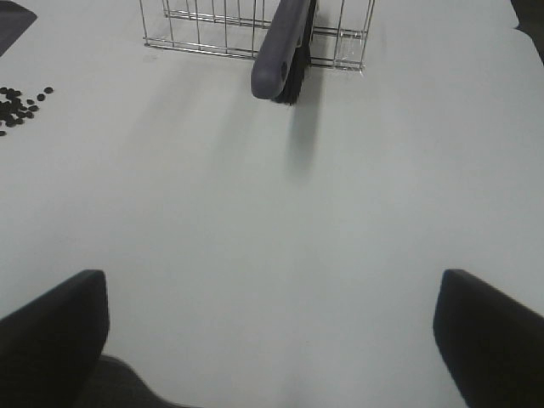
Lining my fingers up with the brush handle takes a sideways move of 6 mm to the right.
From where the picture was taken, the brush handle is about 346 mm away.
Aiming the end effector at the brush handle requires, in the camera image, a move up.
